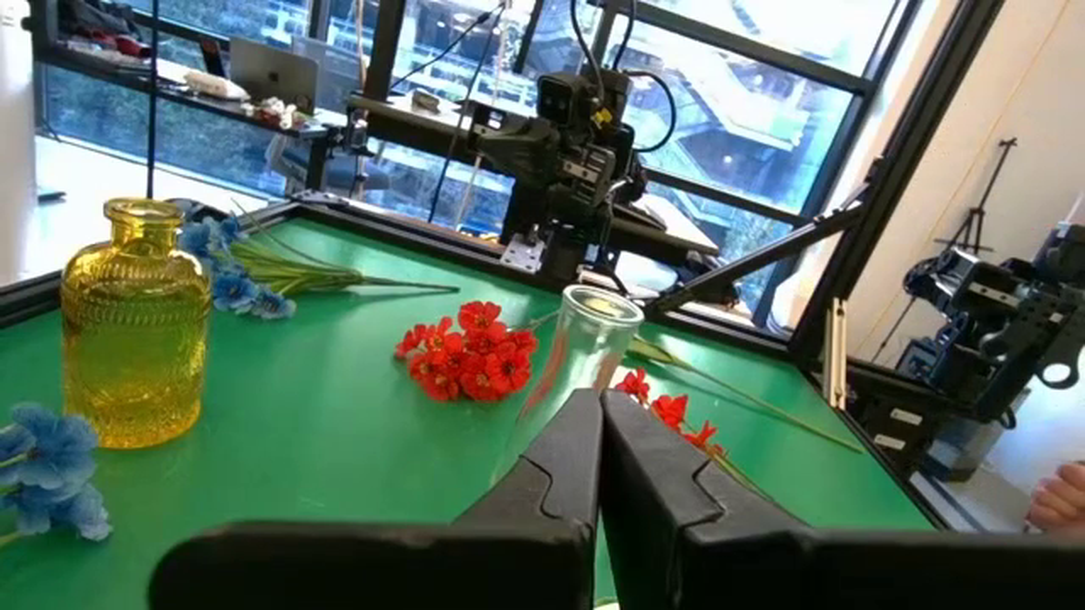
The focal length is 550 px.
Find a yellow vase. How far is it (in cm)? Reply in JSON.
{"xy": [133, 285], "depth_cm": 28.0}
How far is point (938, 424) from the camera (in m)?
0.836
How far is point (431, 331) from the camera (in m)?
0.489
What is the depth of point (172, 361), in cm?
30.5
